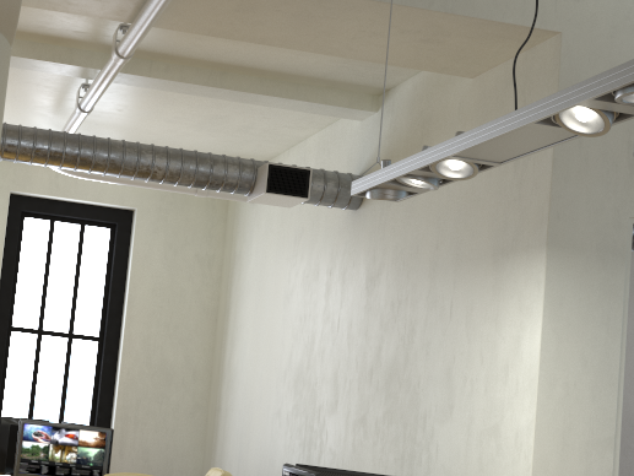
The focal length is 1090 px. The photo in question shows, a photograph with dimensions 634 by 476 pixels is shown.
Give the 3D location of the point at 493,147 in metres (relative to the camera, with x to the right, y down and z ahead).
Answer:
(0.80, -0.42, 5.50)

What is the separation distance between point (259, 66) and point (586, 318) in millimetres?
3516

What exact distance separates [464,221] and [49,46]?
3624mm

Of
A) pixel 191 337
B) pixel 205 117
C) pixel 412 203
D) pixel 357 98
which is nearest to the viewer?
pixel 412 203

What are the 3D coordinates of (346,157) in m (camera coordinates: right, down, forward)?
(0.25, -0.74, 10.51)

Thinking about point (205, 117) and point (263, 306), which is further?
point (263, 306)

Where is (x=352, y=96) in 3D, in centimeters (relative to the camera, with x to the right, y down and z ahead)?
(28, -123, 994)

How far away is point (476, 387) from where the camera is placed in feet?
25.5

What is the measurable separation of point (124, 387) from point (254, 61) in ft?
17.5

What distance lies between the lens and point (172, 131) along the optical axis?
38.0 feet

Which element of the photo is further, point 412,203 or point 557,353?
point 412,203

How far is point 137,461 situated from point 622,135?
7.53 meters

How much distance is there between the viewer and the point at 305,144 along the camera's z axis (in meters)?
11.6

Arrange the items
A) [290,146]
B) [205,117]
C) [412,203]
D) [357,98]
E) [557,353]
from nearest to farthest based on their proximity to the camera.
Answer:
1. [557,353]
2. [412,203]
3. [357,98]
4. [205,117]
5. [290,146]

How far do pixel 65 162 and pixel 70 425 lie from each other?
7.33ft

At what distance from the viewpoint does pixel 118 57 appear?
791cm

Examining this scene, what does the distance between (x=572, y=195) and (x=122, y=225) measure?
23.9 ft

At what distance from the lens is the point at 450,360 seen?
26.8 feet

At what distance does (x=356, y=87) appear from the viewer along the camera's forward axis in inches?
387

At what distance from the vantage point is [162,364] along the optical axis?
1330cm

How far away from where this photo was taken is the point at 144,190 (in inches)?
531

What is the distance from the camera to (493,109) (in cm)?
816

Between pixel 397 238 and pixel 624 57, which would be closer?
pixel 624 57
